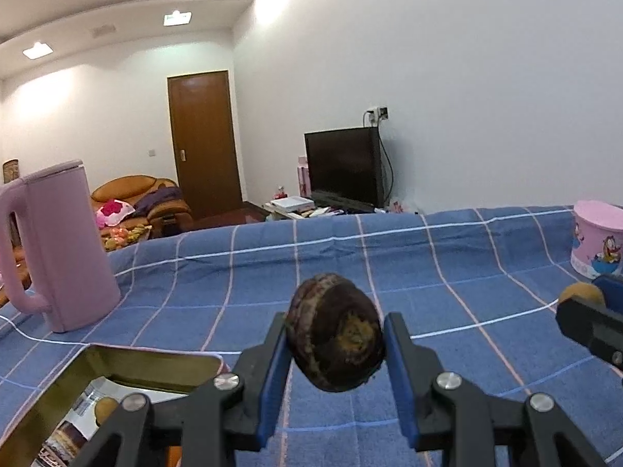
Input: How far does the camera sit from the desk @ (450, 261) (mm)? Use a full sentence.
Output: The range from the camera to the desk @ (450, 261) is 394 mm.
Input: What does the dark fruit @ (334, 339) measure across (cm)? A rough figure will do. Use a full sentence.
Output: The true width of the dark fruit @ (334, 339) is 3 cm.
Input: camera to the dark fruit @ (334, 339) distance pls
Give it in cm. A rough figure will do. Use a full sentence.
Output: In camera coordinates, the dark fruit @ (334, 339) has a depth of 10 cm.
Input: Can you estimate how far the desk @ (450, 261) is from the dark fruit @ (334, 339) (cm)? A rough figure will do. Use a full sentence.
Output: Going straight from the dark fruit @ (334, 339) to the desk @ (450, 261) covers 33 cm.
